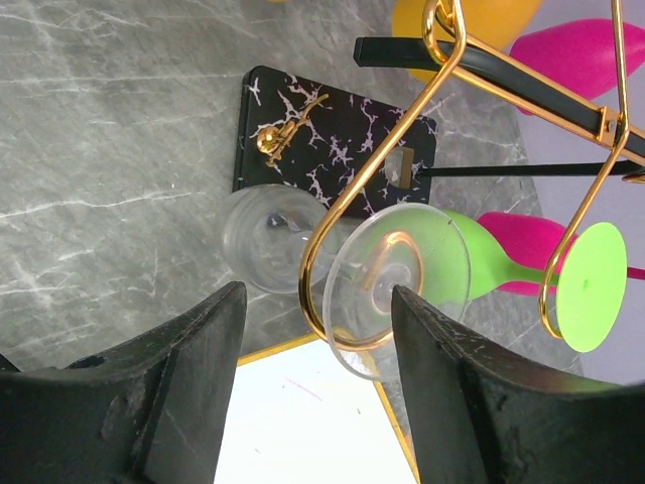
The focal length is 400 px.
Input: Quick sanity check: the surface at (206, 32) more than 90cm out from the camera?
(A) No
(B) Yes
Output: (A) No
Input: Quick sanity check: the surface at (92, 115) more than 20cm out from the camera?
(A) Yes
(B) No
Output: (A) Yes
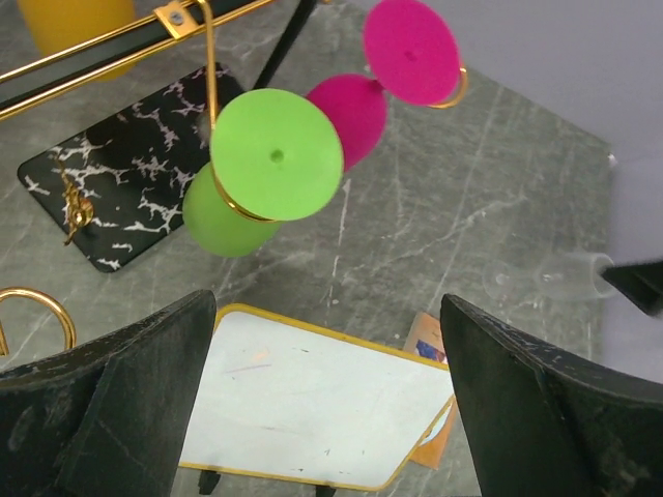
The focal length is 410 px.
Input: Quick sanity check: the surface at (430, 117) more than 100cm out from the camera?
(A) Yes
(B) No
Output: (B) No
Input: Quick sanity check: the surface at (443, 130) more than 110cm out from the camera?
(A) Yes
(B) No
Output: (B) No
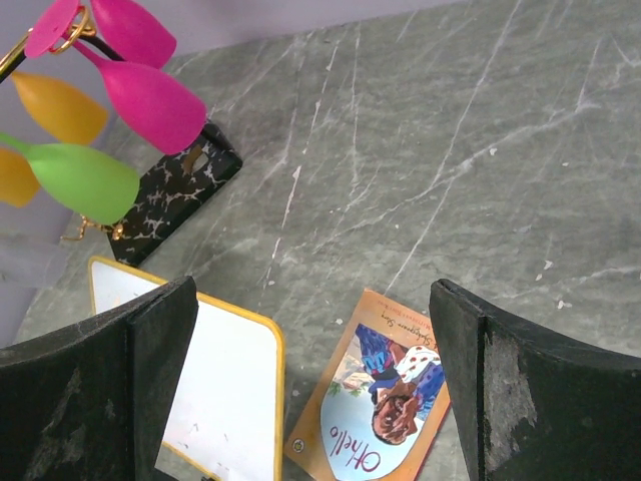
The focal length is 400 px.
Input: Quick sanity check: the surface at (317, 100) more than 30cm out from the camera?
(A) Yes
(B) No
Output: (A) Yes
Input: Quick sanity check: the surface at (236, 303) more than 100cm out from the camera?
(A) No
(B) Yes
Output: (A) No
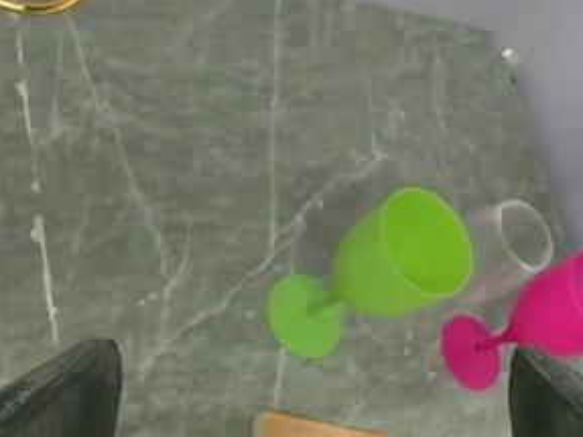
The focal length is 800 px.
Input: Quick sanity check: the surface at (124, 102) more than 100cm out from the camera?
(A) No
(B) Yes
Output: (A) No
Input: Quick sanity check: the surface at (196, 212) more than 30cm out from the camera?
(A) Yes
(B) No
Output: (A) Yes
